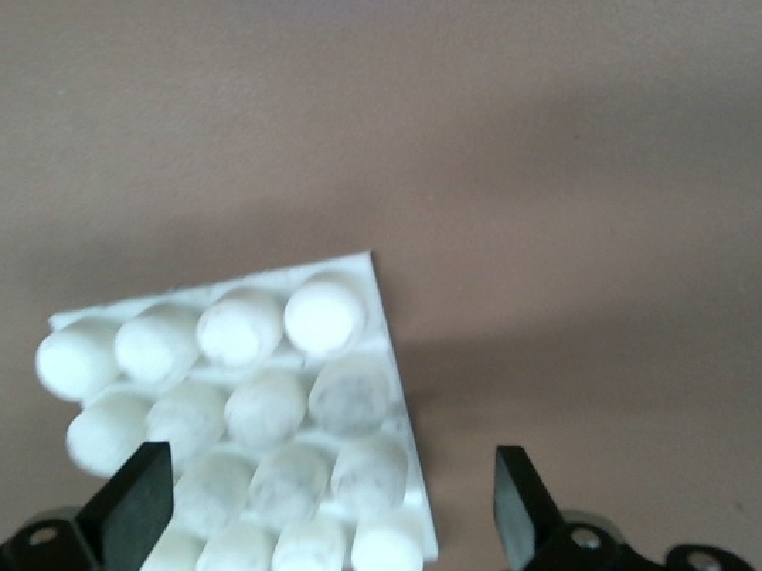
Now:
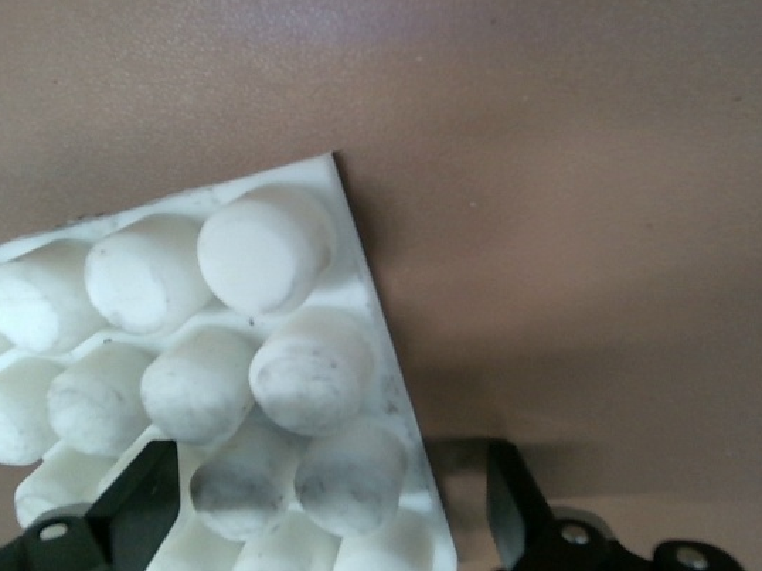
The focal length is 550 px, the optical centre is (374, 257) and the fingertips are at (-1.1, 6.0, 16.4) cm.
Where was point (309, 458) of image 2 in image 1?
[344, 458]
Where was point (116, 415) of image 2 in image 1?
[202, 431]
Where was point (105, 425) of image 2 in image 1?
[193, 438]
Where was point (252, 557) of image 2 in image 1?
[292, 540]
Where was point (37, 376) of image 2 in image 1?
[131, 403]
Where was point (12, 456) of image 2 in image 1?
[108, 467]
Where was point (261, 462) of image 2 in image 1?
[306, 463]
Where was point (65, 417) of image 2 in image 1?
[162, 433]
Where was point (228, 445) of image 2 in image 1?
[284, 451]
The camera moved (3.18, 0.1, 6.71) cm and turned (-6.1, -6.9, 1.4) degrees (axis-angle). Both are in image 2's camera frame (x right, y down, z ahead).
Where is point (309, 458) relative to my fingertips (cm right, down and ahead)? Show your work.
In image 1: (344, 458)
Lens distortion: small
Without the rotation = (344, 458) rotated by (6.1, 6.9, -1.4) degrees = (414, 394)
Shift in x = 414 − 309 = 105 px
Pixels from centre = 414 − 374 = 40 px
Depth = (focal length × move right − pixels from centre × move ahead) / shift = (550 × 3.18 − 40 × 6.71) / 105 = (1749 − 268.4) / 105 = 1480.6 / 105 = 14.1 cm
Right of the camera = (x − centre x) × depth / focal length = (309 − 374) × 14.1 / 550 = -1.7 cm
Down from the camera = (y − centre y) × depth / focal length = (458 − 257) × 14.1 / 550 = 5.2 cm
From the fingertips = (right, down, depth) − fingertips = (-1.7, 5.2, 14.1) − (-1.1, 6.0, 16.4) = (-0.6, -0.8, -2.3) cm
Would closing now pinch that exact spot? maybe
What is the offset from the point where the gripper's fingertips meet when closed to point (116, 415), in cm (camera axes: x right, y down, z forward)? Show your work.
In image 1: (202, 431)
Lens distortion: small
Without the rotation = (202, 431) rotated by (6.1, 6.9, -1.4) degrees = (279, 368)
Shift in x = 279 − 116 = 163 px
Pixels from centre = 279 − 374 = -95 px
Depth = (focal length × move right − pixels from centre × move ahead) / shift = (550 × 3.18 − (-95) × 6.71) / 163 = (1749 − (-637.45)) / 163 = 2386.45 / 163 = 14.6 cm
Right of the camera = (x − centre x) × depth / focal length = (116 − 374) × 14.6 / 550 = -6.8 cm
Down from the camera = (y − centre y) × depth / focal length = (415 − 257) × 14.6 / 550 = 4.2 cm
From the fingertips = (right, down, depth) − fingertips = (-6.8, 4.2, 14.6) − (-1.1, 6.0, 16.4) = (-5.7, -1.8, -1.8) cm
Would closing now pinch that exact spot? no
